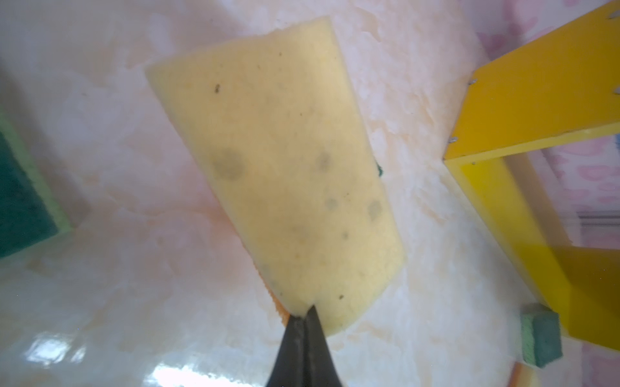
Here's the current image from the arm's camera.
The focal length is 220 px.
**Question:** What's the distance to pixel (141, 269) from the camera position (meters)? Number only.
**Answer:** 0.123

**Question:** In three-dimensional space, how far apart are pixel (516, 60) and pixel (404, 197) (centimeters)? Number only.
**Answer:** 26.2

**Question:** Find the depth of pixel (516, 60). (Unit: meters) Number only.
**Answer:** 0.302

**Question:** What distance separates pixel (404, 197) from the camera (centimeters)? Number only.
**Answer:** 24.4

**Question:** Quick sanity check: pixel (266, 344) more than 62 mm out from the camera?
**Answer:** yes

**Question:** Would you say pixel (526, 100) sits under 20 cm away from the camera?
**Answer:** no

